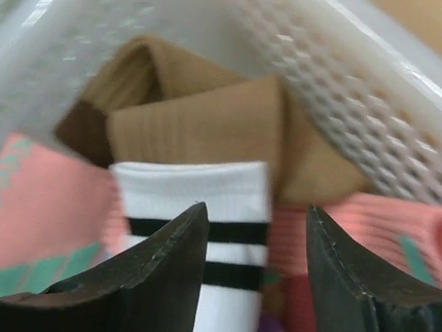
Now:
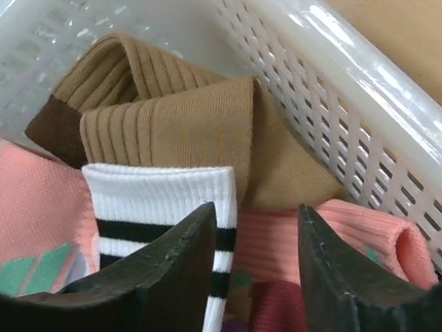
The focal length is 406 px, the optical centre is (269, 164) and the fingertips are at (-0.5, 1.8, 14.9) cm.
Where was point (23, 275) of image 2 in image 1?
[52, 275]
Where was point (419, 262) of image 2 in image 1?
out of view
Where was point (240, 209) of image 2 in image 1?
[273, 203]
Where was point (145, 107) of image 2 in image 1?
[174, 106]
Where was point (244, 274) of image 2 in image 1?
[274, 270]
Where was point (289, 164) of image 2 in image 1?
[315, 161]
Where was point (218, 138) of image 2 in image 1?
[248, 135]
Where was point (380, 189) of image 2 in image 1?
[412, 179]
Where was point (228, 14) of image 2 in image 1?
[254, 16]
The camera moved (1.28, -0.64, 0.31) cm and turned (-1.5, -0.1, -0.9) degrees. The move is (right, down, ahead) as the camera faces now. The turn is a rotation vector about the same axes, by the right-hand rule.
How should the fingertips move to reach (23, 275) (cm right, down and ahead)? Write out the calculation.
In image 1: (52, 275)
Lens distortion: small
Corrected for the turn = (52, 275) rotated by (1.5, 0.1, 0.9) degrees = (53, 260)
Disparity in x = 53 - 23 = 30 px
Pixels from centre = 53 - 269 = -216 px
Depth = (focal length * move right - pixels from centre * move ahead) / disparity = (406 * 1.28 - (-216) * 0.31) / 30 = (519.68 - (-66.96)) / 30 = 586.64 / 30 = 19.6 cm
Right of the camera ~ -12.1 cm
Down from the camera ~ 5.5 cm
Offset = (right, down, depth) - fingertips = (-12.1, 5.5, 19.6) - (-0.5, 1.8, 14.9) = (-11.6, 3.7, 4.7) cm
Would closing now pinch that exact spot? no
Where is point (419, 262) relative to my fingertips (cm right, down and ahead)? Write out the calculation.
In image 1: out of view, so can't triangulate
Depth by eye ~ 12.9 cm
Right of the camera = (x - centre x) * depth / focal length = (419 - 269) * 12.9 / 406 = 4.8 cm
Down from the camera = (y - centre y) * depth / focal length = (262 - 164) * 12.9 / 406 = 3.1 cm
Offset = (right, down, depth) - fingertips = (4.8, 3.1, 12.9) - (-0.5, 1.8, 14.9) = (5.3, 1.3, -2.0) cm
Would closing now pinch that exact spot? no
